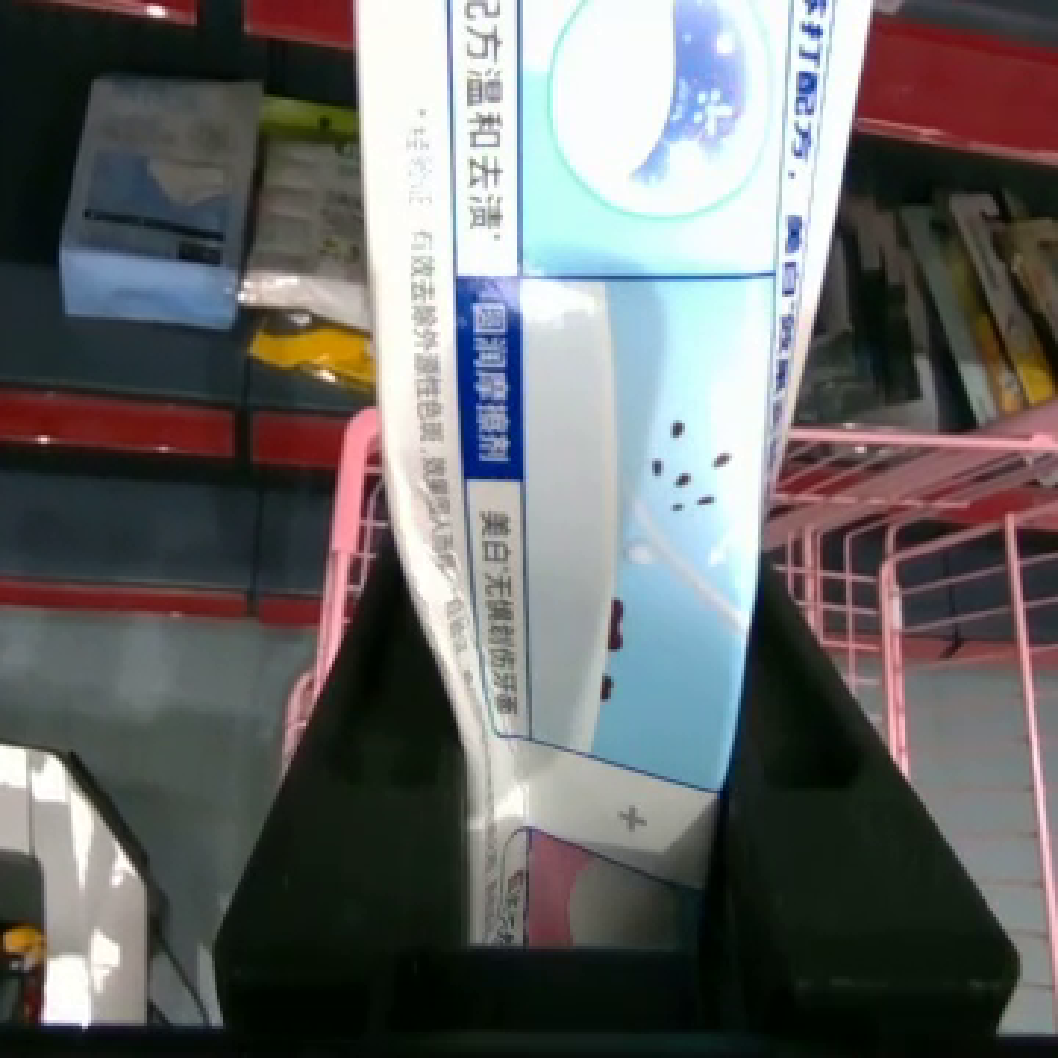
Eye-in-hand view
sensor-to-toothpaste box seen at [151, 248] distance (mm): 619
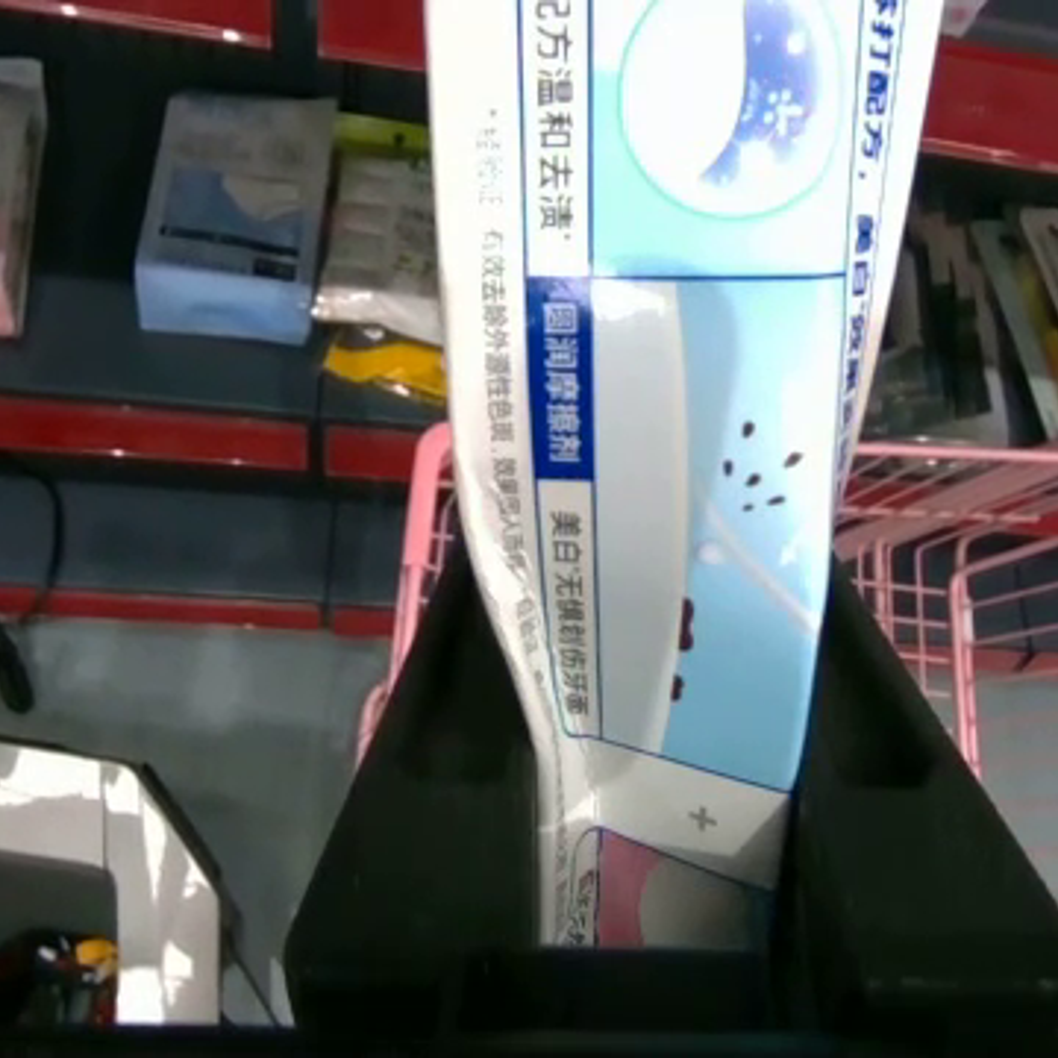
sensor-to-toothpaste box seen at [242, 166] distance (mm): 655
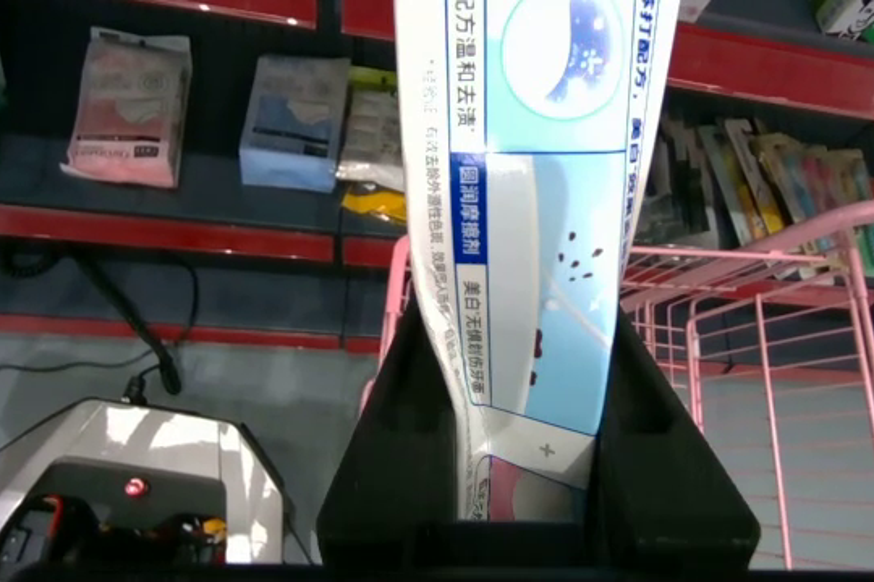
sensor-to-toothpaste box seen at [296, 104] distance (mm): 653
